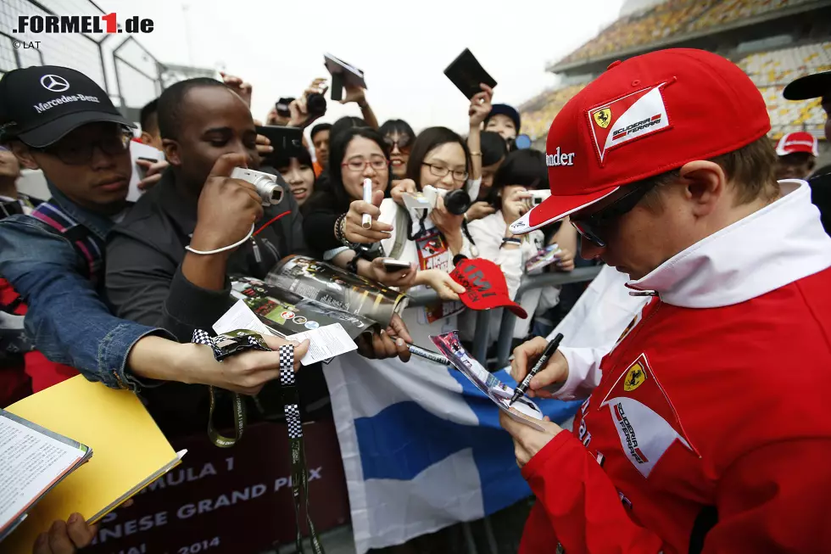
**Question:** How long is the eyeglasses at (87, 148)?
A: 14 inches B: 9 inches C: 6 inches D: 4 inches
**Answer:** C

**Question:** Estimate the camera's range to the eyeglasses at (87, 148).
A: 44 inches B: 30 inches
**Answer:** B

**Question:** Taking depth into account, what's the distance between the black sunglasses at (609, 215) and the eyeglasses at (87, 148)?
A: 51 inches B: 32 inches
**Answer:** B

